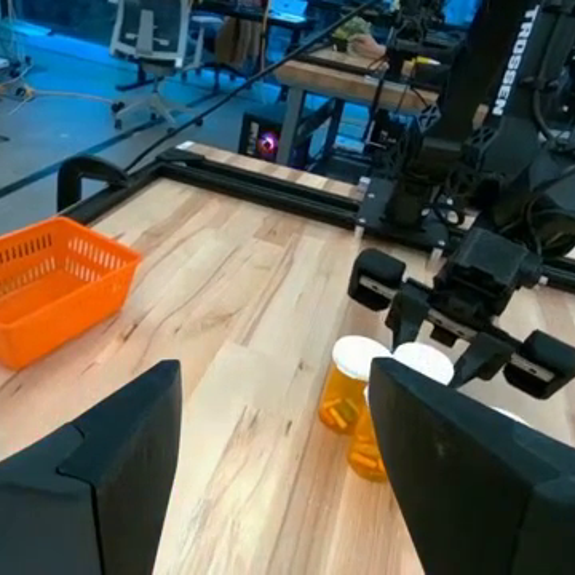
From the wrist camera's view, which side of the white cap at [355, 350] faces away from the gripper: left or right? right
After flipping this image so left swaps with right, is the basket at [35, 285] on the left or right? right
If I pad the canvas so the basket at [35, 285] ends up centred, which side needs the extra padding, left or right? left
